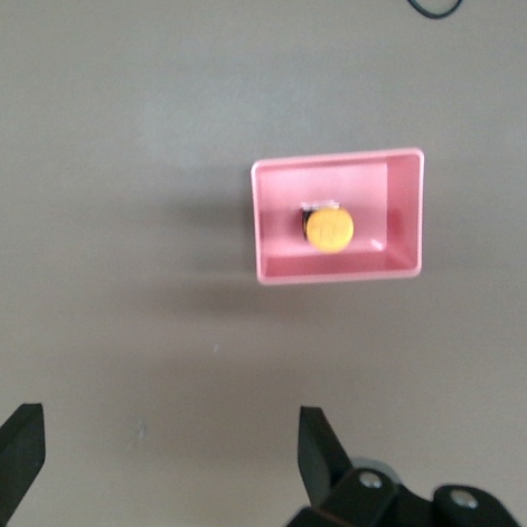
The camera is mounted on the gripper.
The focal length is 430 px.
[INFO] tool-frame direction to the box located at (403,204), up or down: up
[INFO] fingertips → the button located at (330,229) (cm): 24.9
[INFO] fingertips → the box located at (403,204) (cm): 33.2
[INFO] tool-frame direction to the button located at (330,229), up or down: up
